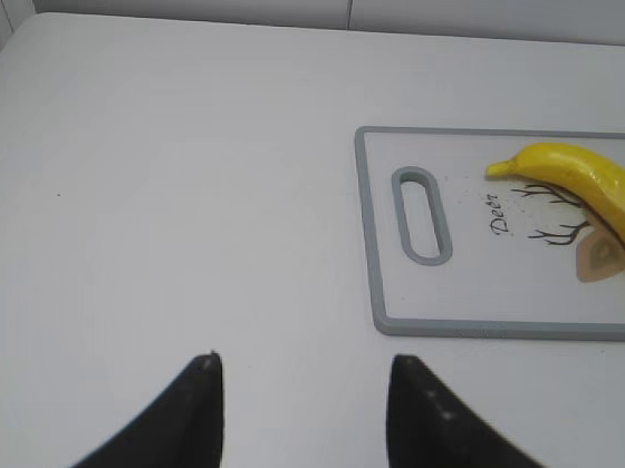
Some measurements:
How far must the arm move sideways so the gripper is aligned with the banana? No need to be exact. Answer: Right: 229 mm.
Report the distance the banana lies ahead of the fingertips along the gripper's heading. No need to be exact. Answer: 349 mm.
